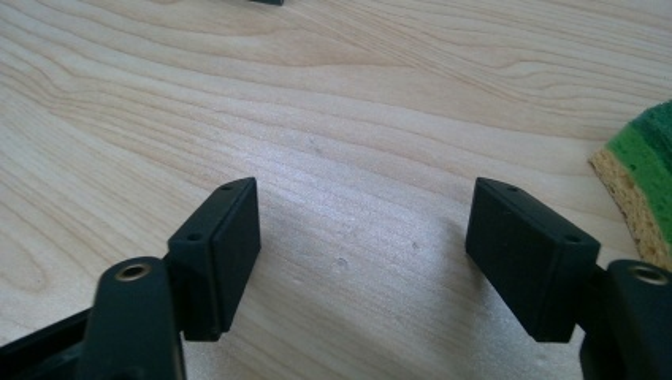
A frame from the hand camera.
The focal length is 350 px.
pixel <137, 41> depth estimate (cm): 15
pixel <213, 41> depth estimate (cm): 15
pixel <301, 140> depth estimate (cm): 13
